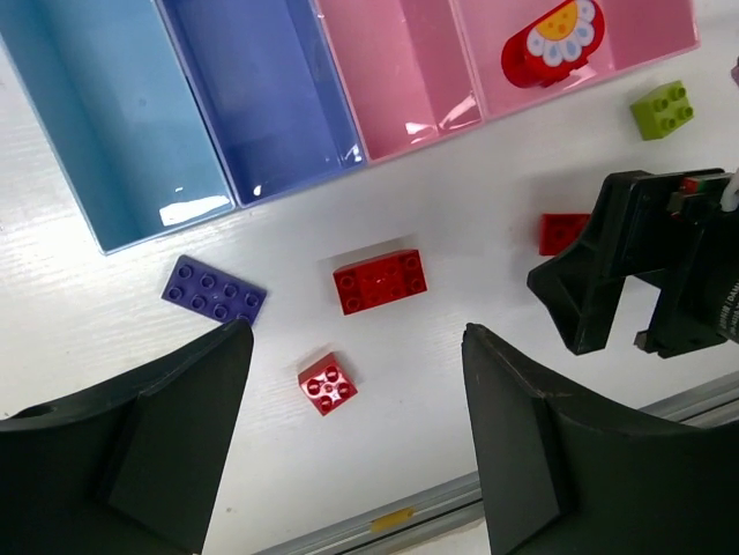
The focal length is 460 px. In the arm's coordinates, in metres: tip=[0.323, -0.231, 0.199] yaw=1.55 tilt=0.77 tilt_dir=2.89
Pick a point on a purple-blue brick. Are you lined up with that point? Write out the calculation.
Purple-blue brick: at (199, 288)
Going straight down, the gripper lands at: (306, 270)
Error right in the picture: about -0.073 m
Error up in the picture: about -0.011 m
Picture right, in the arm's axes = (cos(yaw), sin(yaw)) = (cos(1.55), sin(1.55)) = (0.021, 1.000)
Picture up, in the arm's axes = (-sin(yaw), cos(yaw)) = (-1.000, 0.021)
Move = error right * picture right + error up * picture up = -0.073 * (0.021, 1.000) + (-0.011) * (-1.000, 0.021) = (0.009, -0.073) m
New position = tip + move = (0.323, -0.231) + (0.009, -0.073) = (0.332, -0.304) m
Distance to move = sqrt(0.009^2 + (-0.073)^2) = 0.074 m
Lined up (within 0.02 m)? 0.074 >= 0.02, so no
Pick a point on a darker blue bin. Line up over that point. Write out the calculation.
Darker blue bin: at (258, 63)
Going straight down, the gripper lands at: (306, 270)
Error right in the picture: about -0.031 m
Error up in the picture: about 0.137 m
Picture right, in the arm's axes = (cos(yaw), sin(yaw)) = (cos(1.55), sin(1.55)) = (0.021, 1.000)
Picture up, in the arm's axes = (-sin(yaw), cos(yaw)) = (-1.000, 0.021)
Move = error right * picture right + error up * picture up = -0.031 * (0.021, 1.000) + 0.137 * (-1.000, 0.021) = (-0.138, -0.028) m
New position = tip + move = (0.323, -0.231) + (-0.138, -0.028) = (0.185, -0.259) m
Distance to move = sqrt((-0.138)^2 + (-0.028)^2) = 0.141 m
Already lined up (within 0.02 m)? 0.141 >= 0.02, so no
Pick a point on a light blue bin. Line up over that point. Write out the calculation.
Light blue bin: at (96, 60)
Going straight down, the gripper lands at: (306, 270)
Error right in the picture: about -0.128 m
Error up in the picture: about 0.132 m
Picture right, in the arm's axes = (cos(yaw), sin(yaw)) = (cos(1.55), sin(1.55)) = (0.021, 1.000)
Picture up, in the arm's axes = (-sin(yaw), cos(yaw)) = (-1.000, 0.021)
Move = error right * picture right + error up * picture up = -0.128 * (0.021, 1.000) + 0.132 * (-1.000, 0.021) = (-0.135, -0.125) m
New position = tip + move = (0.323, -0.231) + (-0.135, -0.125) = (0.188, -0.356) m
Distance to move = sqrt((-0.135)^2 + (-0.125)^2) = 0.184 m
Already lined up (within 0.02 m)? 0.184 >= 0.02, so no
